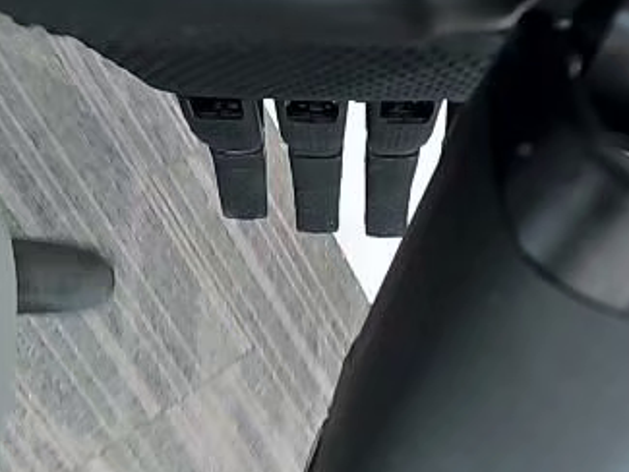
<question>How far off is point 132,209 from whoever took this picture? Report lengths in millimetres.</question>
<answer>604mm</answer>
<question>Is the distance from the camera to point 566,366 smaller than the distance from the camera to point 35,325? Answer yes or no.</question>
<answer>yes</answer>
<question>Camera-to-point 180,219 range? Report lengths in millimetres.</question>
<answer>623mm</answer>
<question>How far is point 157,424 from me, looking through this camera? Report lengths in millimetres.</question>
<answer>592mm</answer>
